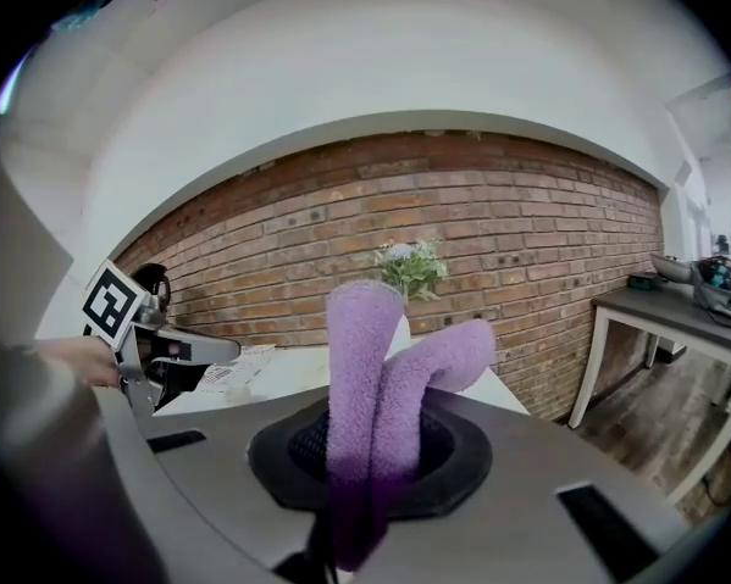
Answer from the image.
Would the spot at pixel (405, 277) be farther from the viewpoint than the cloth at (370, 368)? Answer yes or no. yes
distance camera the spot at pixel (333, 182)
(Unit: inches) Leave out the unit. 22.0
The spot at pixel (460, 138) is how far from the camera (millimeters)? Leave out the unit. 488
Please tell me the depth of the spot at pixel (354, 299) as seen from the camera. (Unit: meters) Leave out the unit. 0.093
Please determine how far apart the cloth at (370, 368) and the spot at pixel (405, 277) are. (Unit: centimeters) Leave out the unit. 41.3
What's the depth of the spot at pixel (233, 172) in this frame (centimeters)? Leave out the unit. 52.6
